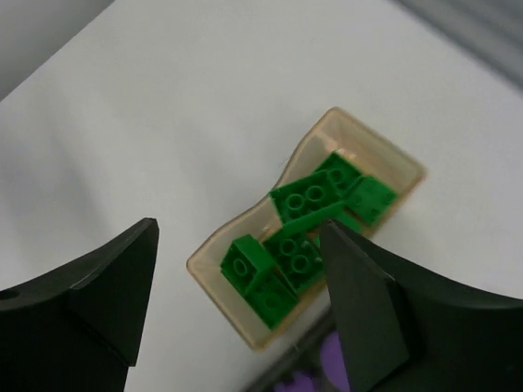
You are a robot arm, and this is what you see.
Prompt: If the gripper slid straight sideways into the green brick near x=309, y=201, which side of the green brick near x=309, y=201, as the camera sees it, would not take the hit, left or right?
Response: right

Prompt: In the camera image, if the gripper moves a little to the right, is it moving toward or away from the green brick near x=309, y=201?
Response: toward

